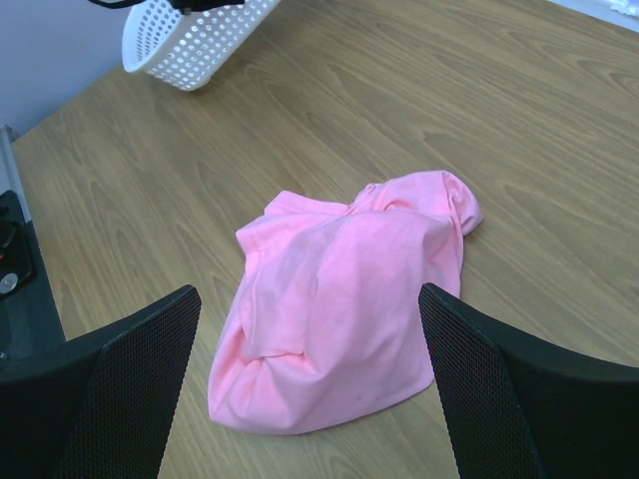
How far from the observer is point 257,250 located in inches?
16.04

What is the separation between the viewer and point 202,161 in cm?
52.1

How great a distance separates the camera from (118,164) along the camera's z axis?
1.874 feet

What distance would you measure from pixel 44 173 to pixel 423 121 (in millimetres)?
581

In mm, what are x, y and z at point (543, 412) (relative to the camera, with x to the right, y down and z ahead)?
(38, 29, 66)

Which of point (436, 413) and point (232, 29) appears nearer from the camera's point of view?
point (436, 413)

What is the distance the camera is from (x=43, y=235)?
1.800 feet

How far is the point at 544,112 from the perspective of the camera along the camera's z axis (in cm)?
40.4

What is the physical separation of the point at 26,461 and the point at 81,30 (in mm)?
819

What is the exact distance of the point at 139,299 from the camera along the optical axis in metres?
0.45

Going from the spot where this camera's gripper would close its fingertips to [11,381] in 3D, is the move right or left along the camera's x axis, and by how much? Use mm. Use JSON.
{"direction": "left", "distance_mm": 45}

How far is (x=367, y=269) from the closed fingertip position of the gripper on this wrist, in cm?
14.6

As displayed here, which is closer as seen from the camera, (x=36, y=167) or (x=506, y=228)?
(x=506, y=228)

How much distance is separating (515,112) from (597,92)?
0.08 metres

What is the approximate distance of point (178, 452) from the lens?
1.161 feet

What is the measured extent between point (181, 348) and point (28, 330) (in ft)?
1.53

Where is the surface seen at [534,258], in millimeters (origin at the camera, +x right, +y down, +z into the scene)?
(185, 14, 340)

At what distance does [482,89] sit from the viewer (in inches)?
17.38

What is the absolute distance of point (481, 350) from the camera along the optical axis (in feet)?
0.30

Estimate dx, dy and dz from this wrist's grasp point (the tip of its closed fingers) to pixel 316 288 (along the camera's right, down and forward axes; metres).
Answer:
(0.001, 0.015, 0.145)

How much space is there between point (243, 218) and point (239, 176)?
6.4 centimetres

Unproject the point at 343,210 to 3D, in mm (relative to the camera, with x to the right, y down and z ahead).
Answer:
(23, -33, 408)

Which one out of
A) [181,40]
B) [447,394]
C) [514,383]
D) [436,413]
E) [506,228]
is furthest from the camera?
[181,40]

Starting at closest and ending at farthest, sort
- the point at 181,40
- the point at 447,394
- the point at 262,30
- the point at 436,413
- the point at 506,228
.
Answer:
the point at 447,394
the point at 436,413
the point at 506,228
the point at 181,40
the point at 262,30

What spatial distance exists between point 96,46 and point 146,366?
0.80 m

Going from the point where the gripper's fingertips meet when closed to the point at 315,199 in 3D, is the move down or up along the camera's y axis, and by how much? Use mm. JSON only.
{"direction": "up", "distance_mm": 67}

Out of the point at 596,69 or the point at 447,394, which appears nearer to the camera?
the point at 447,394
